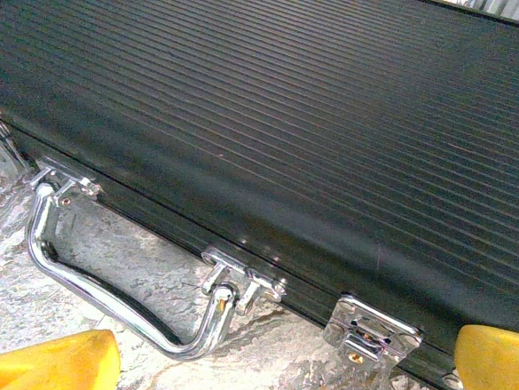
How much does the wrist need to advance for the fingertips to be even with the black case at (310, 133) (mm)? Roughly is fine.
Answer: 58 mm
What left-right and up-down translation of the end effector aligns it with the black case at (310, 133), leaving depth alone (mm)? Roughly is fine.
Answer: right 9 mm / up 44 mm
